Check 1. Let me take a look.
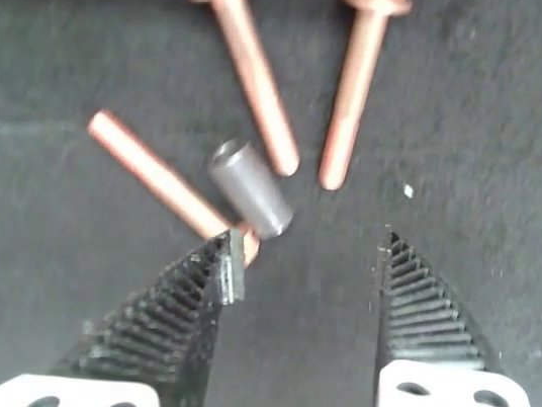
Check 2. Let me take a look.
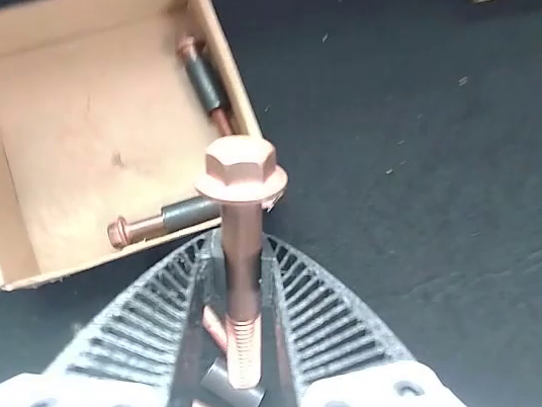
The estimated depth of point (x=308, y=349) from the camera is 9 cm.
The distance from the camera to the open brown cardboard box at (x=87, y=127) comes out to 29 cm.
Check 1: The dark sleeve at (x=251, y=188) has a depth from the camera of 15 cm.
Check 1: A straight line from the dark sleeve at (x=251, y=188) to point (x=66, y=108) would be 6 cm long.
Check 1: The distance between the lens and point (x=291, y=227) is 16 cm.
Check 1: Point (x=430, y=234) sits 16 cm from the camera.
